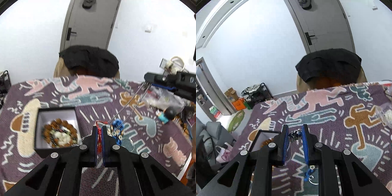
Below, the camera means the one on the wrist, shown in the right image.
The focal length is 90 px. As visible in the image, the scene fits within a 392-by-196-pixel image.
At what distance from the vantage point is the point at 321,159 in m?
0.058

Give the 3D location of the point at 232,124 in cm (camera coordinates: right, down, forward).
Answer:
(-163.8, 67.0, 199.8)

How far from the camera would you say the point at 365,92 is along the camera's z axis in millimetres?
344

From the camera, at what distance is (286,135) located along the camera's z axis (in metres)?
0.099

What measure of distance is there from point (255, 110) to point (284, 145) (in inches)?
21.17

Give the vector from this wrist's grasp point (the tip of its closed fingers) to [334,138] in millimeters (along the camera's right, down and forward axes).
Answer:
(130, 85, 132)

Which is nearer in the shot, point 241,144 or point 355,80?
point 241,144

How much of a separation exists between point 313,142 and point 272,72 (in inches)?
72.57

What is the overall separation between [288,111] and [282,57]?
4.576ft

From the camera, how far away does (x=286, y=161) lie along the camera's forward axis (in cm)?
24.8

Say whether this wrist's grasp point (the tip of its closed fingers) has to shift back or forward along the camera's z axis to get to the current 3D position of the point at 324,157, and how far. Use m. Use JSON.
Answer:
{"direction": "back", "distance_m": 0.068}

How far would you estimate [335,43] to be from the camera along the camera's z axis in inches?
49.72

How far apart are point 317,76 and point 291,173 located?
0.547 meters

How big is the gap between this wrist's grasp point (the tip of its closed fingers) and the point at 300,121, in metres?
0.255

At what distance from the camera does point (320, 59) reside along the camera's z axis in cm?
58.9

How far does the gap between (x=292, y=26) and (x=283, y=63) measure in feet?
2.419

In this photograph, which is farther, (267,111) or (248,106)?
(248,106)

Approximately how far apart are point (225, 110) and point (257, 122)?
286.5cm

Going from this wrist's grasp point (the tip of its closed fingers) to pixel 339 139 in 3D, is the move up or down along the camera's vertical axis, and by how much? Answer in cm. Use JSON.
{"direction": "down", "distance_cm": 8.6}

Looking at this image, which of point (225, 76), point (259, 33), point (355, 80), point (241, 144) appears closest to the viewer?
point (241, 144)

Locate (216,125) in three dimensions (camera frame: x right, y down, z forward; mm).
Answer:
(-1346, 449, 1129)

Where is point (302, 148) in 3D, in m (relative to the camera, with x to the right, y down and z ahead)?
(0.029, 0.166, 0.272)

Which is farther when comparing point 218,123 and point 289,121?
point 218,123

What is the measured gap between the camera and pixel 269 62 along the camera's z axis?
165.6 cm

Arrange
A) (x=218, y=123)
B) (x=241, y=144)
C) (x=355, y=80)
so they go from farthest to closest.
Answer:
(x=218, y=123) > (x=355, y=80) > (x=241, y=144)

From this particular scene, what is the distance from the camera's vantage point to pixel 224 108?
2391mm

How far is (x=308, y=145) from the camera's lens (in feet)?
0.263
